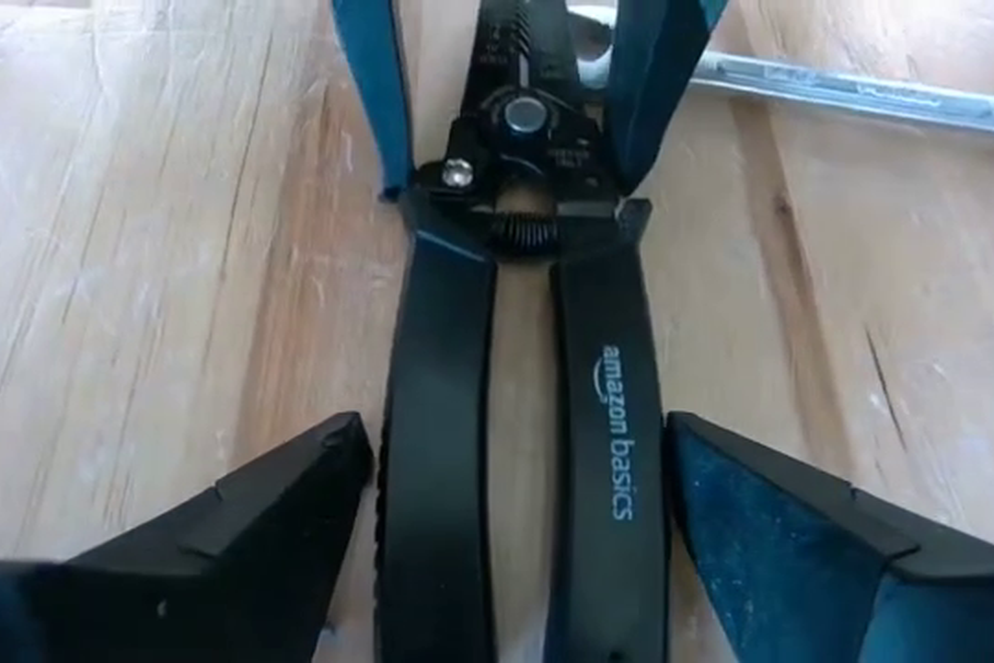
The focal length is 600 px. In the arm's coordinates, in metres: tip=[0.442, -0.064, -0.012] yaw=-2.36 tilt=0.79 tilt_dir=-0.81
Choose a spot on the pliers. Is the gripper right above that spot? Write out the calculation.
Pliers: at (606, 442)
Spot straight below the gripper: (521, 441)
Error right in the image ≈ 0.013 m
Error up in the image ≈ -0.003 m
Image right, in the arm's axes = (cos(yaw), sin(yaw)) = (cos(-2.36), sin(-2.36)) = (-0.710, -0.704)
Image up, in the arm's axes = (-sin(yaw), cos(yaw)) = (0.704, -0.710)
Move = error right × image right + error up × image up = 0.013 × (-0.710, -0.704) + (-0.003) × (0.704, -0.710) = (-0.011, -0.007) m
Goal = tip + move = (0.442, -0.064) + (-0.011, -0.007) = (0.431, -0.071) m
Distance to move = √((-0.011)² + (-0.007)²) = 0.013 m
Lined up (within 0.02 m)? 0.013 < 0.02, so yes
